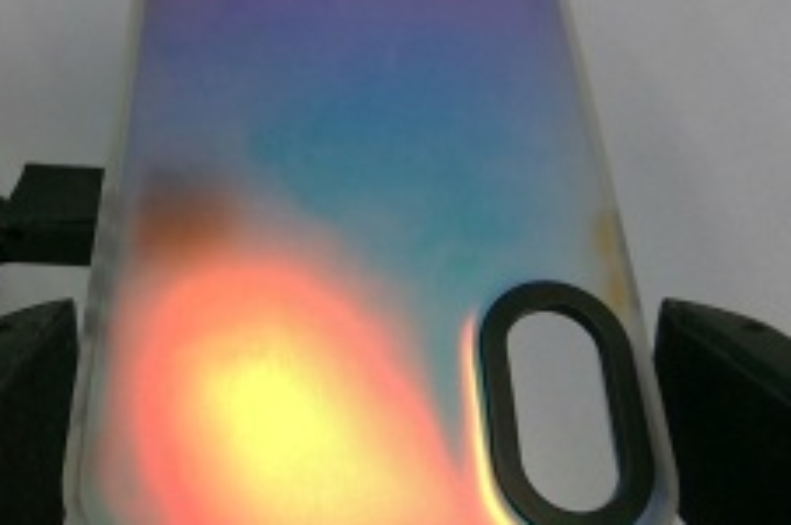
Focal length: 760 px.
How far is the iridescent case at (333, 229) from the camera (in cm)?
9.0
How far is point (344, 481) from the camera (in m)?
0.078
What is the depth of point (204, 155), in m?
0.096
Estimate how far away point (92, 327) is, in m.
0.086
